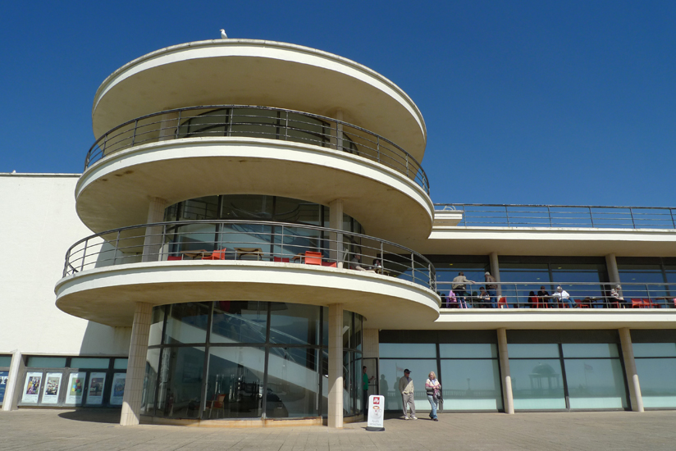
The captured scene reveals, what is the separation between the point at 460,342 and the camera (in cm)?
2003

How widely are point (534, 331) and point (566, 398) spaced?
2882mm

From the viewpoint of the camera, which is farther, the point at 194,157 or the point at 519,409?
the point at 519,409

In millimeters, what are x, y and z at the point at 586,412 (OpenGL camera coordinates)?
(9779, -7387, -19141)

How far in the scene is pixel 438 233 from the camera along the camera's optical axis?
1955 cm

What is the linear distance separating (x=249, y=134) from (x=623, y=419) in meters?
15.0

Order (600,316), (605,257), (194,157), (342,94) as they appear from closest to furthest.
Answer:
(194,157) < (342,94) < (600,316) < (605,257)

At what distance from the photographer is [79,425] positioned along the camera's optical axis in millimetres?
12578

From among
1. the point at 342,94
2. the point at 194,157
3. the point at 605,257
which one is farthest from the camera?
the point at 605,257

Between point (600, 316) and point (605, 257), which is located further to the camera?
point (605, 257)

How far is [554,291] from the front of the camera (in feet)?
69.2

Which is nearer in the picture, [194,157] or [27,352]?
[194,157]

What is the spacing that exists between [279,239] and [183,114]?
5.14 m

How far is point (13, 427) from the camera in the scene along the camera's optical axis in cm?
1233

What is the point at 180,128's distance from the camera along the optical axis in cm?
1468

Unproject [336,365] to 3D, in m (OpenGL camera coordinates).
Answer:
(-0.03, -3.70, -12.84)

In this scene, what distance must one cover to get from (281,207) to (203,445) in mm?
6701

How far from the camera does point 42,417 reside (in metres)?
15.5

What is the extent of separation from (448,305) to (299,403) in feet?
27.8

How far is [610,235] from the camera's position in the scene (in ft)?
66.9

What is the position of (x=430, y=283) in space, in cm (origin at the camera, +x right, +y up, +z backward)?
(284, -178, -1497)

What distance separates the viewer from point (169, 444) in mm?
9117

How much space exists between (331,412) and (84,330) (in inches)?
524
